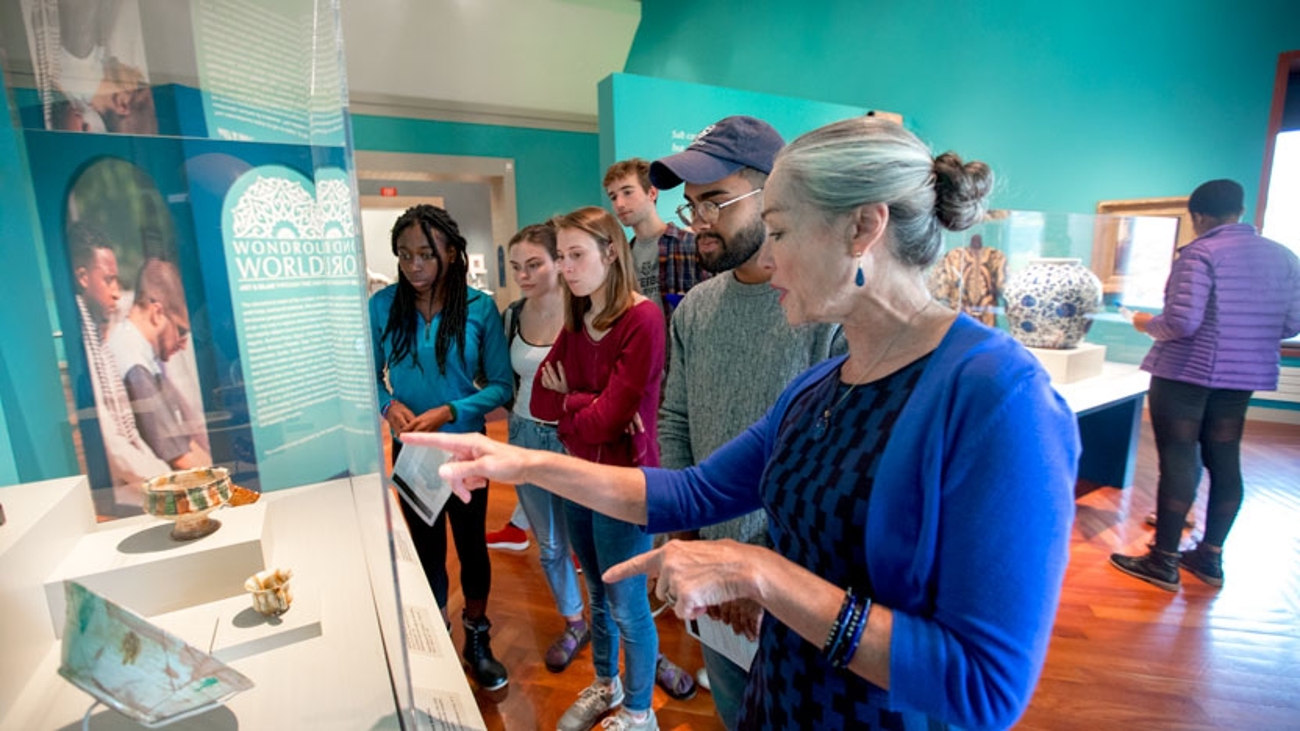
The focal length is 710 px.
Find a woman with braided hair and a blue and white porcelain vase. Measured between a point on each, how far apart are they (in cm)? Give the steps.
Woman with braided hair: at (441, 397), depth ≈ 242.0 cm
Blue and white porcelain vase: at (1052, 303), depth ≈ 337.1 cm
Difference across the image ≈ 263.5 cm
Depth difference = 337.1 - 242.0 = 95.1 cm
Distance = √(difference across the image² + depth difference²) = √(263.5² + 95.1²) = 280.1 cm
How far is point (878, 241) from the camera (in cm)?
121.0
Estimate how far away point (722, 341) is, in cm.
180.0
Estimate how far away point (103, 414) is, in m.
1.554
